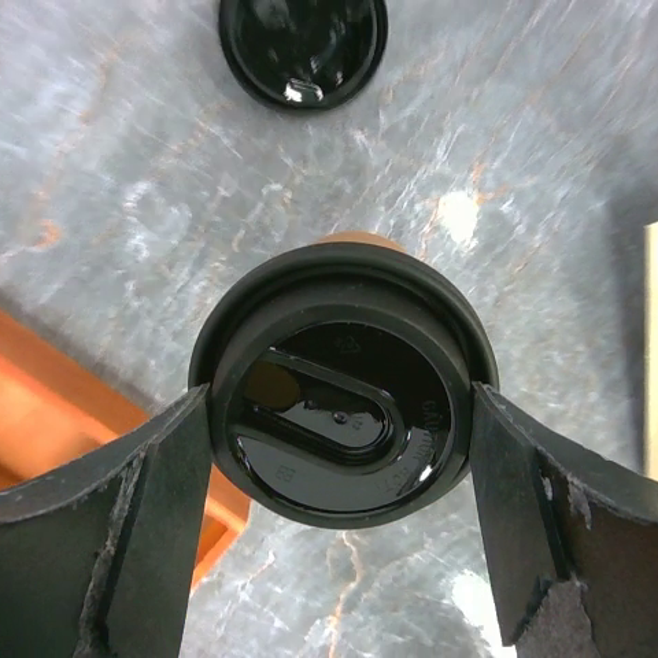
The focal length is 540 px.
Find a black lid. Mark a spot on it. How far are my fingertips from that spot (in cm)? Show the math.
Where the fingertips would meet: pixel (343, 398), depth ≈ 14.9 cm
Black lid: pixel (300, 54), depth ≈ 29.6 cm
Forward = object depth − fingertip depth = 29.6 − 14.9 = 14.7 cm
Right of the fingertips ≈ -2.5 cm
Down from the fingertips ≈ -17.2 cm
Distance = √(forward² + right² + down²) = √(14.7² + (-2.5)² + (-17.2)²) = 22.8 cm
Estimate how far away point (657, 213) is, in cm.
34.9
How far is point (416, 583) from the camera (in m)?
0.381
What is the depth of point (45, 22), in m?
0.294
